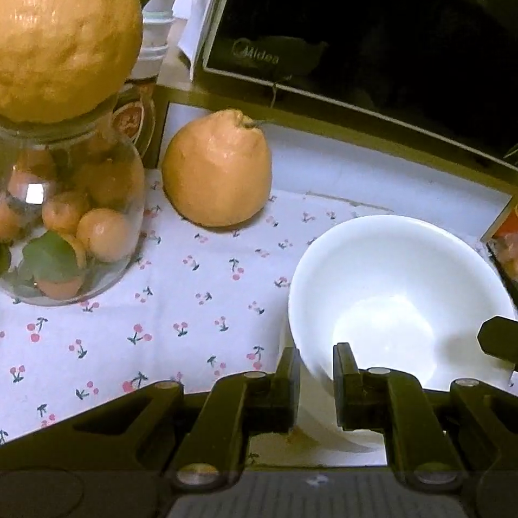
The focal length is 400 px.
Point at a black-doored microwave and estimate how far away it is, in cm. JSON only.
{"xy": [406, 30], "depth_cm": 28.3}
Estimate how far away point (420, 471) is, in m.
0.059
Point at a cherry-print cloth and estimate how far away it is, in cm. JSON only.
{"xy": [114, 328], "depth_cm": 23.1}
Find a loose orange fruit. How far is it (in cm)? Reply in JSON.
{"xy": [217, 168], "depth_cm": 28.8}
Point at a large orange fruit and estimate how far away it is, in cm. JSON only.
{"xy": [54, 25], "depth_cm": 11.3}
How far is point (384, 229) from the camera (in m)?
0.208
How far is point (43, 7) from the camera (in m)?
0.107
